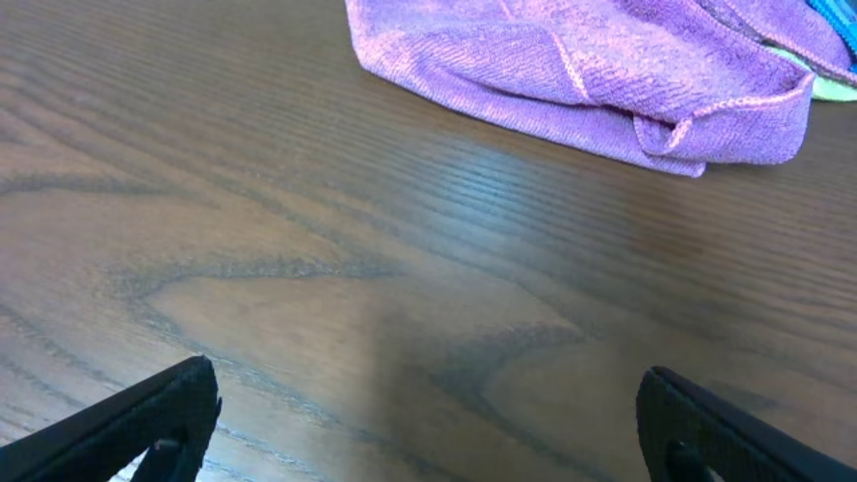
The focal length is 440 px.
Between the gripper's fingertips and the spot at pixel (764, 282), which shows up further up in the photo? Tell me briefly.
The spot at pixel (764, 282) is further up in the photo.
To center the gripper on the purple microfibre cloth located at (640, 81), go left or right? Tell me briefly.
Right, judging by the image.
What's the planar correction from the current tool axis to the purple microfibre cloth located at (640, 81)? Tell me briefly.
It's 94 mm to the right and 55 mm up.
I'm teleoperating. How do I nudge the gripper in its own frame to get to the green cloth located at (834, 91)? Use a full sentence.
It's 225 mm to the right, 46 mm up and 180 mm forward.
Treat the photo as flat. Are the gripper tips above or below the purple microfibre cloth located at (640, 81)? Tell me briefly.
The gripper tips appear below the purple microfibre cloth located at (640, 81) in the photo.
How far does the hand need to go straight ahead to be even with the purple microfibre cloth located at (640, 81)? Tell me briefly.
Around 131 mm forward.
